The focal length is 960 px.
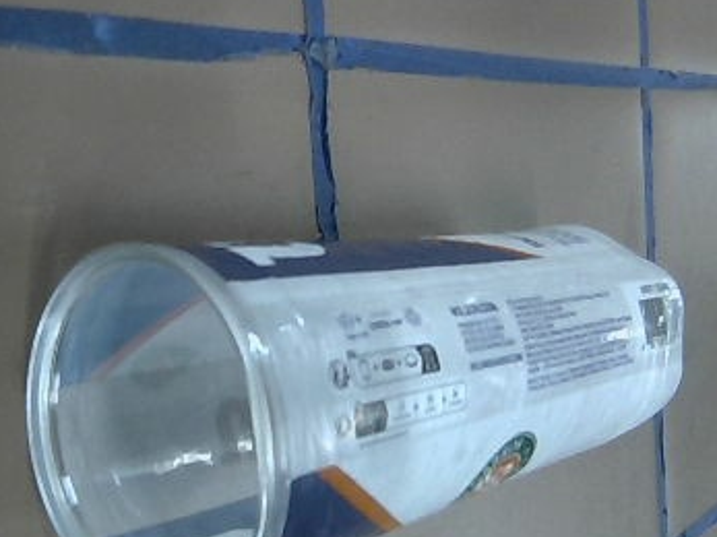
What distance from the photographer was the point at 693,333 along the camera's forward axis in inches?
20.64

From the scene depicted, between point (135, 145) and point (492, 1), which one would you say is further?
point (492, 1)

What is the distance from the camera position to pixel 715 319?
0.549 meters

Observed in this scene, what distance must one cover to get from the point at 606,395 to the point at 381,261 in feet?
0.292

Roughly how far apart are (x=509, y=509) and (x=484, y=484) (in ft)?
0.470

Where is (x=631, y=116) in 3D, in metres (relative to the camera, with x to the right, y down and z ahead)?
(0.126, -0.071, 0.463)

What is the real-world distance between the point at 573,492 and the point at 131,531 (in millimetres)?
256

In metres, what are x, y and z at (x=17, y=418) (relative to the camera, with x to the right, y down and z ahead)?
(-0.077, 0.034, 0.209)

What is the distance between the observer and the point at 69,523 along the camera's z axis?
206 millimetres

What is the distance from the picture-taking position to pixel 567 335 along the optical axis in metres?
0.255

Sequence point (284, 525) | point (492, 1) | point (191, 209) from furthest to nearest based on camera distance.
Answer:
point (492, 1), point (191, 209), point (284, 525)

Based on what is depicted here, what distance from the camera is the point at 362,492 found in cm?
19.0

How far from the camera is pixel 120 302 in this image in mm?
201

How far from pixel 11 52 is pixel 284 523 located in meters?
0.120

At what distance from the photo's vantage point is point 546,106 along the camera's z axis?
1.313ft

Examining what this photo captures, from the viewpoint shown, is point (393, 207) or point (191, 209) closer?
point (191, 209)

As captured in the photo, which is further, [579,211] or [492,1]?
[579,211]

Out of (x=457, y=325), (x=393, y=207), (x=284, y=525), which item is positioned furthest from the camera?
(x=393, y=207)

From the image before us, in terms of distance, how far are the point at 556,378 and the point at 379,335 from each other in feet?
0.228

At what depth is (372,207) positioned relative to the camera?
12.21 inches

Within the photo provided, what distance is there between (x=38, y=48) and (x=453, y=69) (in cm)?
17.1

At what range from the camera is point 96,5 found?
0.227 m

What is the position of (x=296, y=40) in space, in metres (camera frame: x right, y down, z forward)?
(-0.018, -0.067, 0.282)
